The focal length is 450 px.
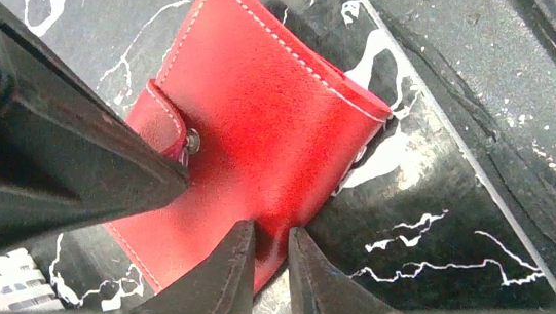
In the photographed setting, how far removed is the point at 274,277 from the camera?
15.8 centimetres

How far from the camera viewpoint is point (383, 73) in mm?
136

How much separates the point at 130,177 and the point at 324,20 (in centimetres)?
7.8

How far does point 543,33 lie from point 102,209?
0.449 ft

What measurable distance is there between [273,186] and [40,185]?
66 mm

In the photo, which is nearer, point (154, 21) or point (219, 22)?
point (219, 22)

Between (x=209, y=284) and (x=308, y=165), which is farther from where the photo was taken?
(x=308, y=165)

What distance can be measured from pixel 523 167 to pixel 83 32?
7.21 inches

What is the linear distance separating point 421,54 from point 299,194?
0.192 feet

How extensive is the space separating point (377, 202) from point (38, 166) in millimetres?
96

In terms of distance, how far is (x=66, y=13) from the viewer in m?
0.205

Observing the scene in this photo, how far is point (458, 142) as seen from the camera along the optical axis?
12.9 cm

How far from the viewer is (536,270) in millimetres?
118

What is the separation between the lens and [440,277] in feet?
0.428

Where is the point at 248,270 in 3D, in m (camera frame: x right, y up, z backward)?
(-0.007, -0.028, -0.109)

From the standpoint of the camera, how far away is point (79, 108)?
102 mm

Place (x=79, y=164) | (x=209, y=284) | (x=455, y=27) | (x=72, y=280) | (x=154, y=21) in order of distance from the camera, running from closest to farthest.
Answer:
(x=209, y=284), (x=79, y=164), (x=455, y=27), (x=154, y=21), (x=72, y=280)

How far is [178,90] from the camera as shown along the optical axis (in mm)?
155

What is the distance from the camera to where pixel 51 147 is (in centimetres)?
10.7

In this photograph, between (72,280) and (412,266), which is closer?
(412,266)

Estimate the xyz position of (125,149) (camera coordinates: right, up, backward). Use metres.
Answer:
(-0.041, 0.002, -0.120)

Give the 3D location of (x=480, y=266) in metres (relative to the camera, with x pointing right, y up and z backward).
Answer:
(0.058, -0.031, -0.125)

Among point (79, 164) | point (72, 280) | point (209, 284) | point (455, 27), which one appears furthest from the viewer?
point (72, 280)
